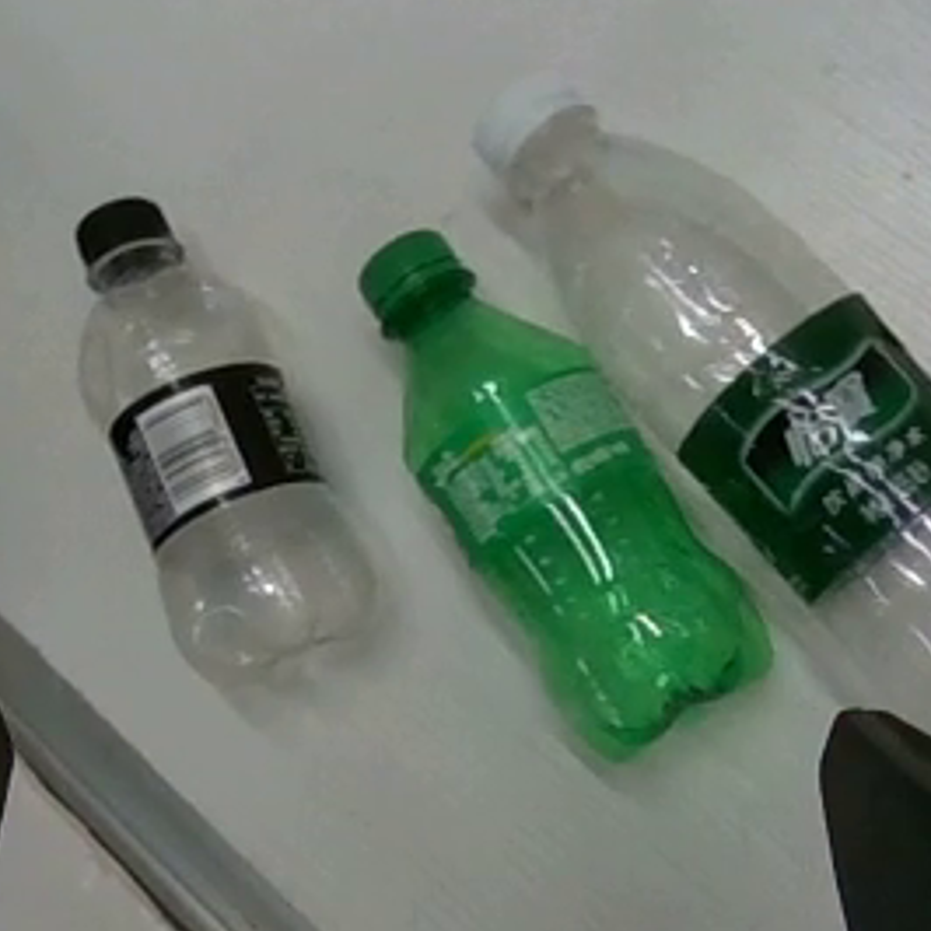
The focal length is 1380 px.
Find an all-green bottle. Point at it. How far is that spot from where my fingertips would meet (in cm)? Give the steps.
Where the fingertips would meet: pixel (411, 740), depth ≈ 14.9 cm
All-green bottle: pixel (558, 505), depth ≈ 36.7 cm
Forward = object depth − fingertip depth = 36.7 − 14.9 = 21.8 cm
Right of the fingertips ≈ 3.0 cm
Down from the fingertips ≈ -3.8 cm
Total distance = √(forward² + right² + down²) = √(21.8² + 3.0² + (-3.8)²) = 22.3 cm
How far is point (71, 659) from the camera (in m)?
0.47
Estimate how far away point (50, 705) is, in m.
0.48
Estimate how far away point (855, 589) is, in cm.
34.2
